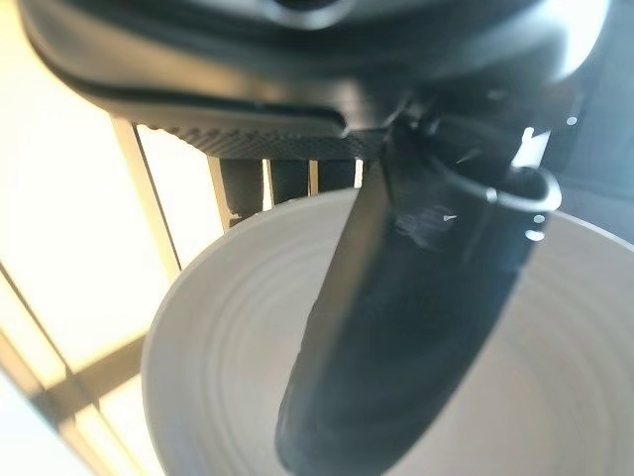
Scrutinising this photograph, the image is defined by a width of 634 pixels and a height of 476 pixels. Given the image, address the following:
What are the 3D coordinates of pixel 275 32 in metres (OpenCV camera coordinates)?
(-0.007, -0.028, 0.039)

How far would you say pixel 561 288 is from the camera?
10.0 cm

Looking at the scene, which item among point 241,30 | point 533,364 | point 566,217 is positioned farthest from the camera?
point 533,364

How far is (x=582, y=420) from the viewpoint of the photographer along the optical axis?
4.37 inches

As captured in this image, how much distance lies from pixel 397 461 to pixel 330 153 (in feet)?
0.267

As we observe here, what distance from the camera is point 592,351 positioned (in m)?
0.106

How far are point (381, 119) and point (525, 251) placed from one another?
0.036 meters

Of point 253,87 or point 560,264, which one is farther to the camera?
point 560,264

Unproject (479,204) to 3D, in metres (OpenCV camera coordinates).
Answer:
(0.024, -0.008, 0.049)

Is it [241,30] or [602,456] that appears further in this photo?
[602,456]

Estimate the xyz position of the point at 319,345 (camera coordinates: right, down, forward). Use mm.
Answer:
(-2, 18, 61)

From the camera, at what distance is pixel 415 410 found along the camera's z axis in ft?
0.228

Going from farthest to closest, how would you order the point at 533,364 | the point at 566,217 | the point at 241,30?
the point at 533,364
the point at 566,217
the point at 241,30

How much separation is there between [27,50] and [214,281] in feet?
2.146

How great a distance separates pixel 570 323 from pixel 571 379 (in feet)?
0.076

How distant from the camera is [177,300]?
4.33 inches

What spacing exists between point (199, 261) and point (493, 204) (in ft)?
0.289

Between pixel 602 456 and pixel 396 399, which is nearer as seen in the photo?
pixel 396 399

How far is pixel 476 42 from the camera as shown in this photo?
1.65 inches

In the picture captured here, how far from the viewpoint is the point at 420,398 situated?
68 mm

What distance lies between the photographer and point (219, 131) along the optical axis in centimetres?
5.7

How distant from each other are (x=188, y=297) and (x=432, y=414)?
88 millimetres

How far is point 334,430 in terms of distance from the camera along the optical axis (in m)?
0.072
